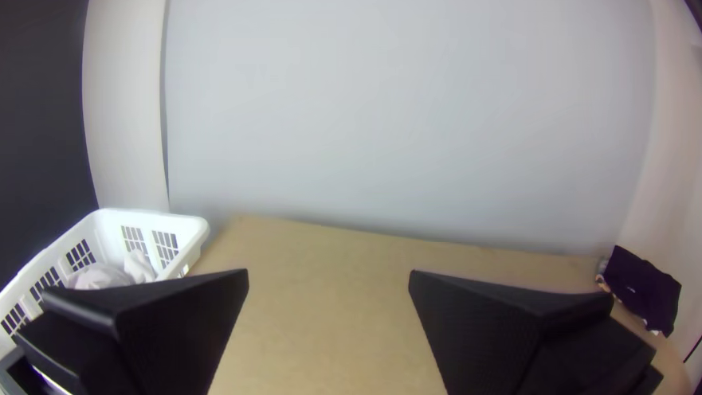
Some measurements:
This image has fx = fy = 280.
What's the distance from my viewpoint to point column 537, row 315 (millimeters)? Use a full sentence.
The estimated depth of point column 537, row 315 from the camera is 44 mm.
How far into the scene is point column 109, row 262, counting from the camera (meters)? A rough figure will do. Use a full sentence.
From the viewpoint of this photo, point column 109, row 262 is 0.52 m away.
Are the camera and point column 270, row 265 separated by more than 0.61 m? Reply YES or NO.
NO.
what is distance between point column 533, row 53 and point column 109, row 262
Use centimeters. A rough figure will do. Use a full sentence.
Measured in 3D, the distance from point column 533, row 53 to point column 109, row 262 is 132 cm.
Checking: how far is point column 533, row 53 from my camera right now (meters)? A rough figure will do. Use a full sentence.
Relative to the camera, point column 533, row 53 sits at a depth of 0.57 m.
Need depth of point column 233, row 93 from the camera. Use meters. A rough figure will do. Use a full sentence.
Point column 233, row 93 sits 0.70 m from the camera.
